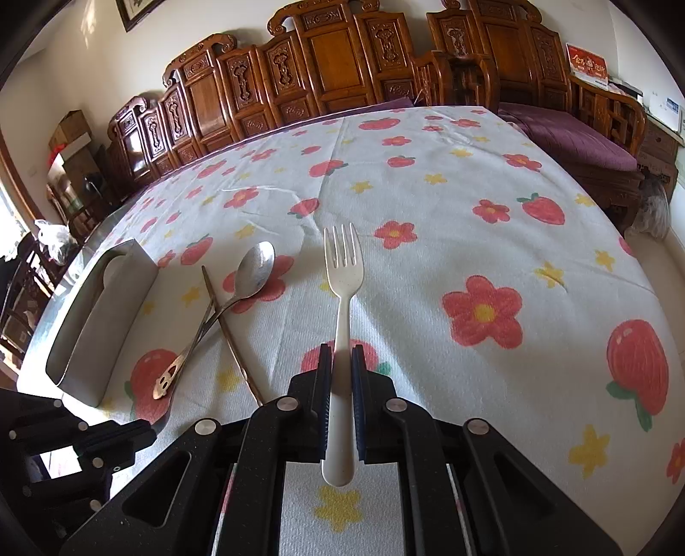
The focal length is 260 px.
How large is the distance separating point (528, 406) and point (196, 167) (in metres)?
0.792

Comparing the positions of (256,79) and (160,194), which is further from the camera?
(256,79)

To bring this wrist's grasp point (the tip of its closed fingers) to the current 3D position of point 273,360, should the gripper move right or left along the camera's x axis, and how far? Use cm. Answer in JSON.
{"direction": "left", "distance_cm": 4.5}

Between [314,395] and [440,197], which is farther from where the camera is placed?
[440,197]

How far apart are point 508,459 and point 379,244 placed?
0.588ft

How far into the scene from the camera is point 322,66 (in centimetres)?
85.8

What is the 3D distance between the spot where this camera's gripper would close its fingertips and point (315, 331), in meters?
0.046

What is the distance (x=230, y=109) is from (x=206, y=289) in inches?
50.23

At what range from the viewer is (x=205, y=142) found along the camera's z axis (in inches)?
45.13

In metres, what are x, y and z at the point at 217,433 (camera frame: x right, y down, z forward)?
(-0.036, 0.042, 0.062)

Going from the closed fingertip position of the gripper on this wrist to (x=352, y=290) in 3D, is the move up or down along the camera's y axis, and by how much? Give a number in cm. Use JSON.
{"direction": "up", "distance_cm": 3.5}

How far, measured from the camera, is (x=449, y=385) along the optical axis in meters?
0.127

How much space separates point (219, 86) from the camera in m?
0.941

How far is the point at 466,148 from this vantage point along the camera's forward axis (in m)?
0.291

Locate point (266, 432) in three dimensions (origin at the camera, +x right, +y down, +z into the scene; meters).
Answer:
(-0.021, 0.041, 0.065)

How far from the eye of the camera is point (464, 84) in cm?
57.9

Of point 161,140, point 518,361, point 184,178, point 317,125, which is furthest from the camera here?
point 161,140

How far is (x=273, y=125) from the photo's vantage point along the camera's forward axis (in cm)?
107.0

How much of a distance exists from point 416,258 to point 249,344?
13.6 cm

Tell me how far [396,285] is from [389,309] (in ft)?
0.067

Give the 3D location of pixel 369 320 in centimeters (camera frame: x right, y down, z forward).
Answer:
(1.8, 2.0, 16.6)

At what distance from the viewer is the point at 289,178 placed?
33.7 cm

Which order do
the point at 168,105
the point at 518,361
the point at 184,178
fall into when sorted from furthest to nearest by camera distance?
the point at 168,105 > the point at 184,178 > the point at 518,361

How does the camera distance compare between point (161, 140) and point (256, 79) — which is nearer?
point (256, 79)

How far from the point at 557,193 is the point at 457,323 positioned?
21.1cm

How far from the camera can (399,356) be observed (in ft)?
0.478

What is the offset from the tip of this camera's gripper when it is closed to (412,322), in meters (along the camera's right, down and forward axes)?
(0.043, -0.016, 0.028)
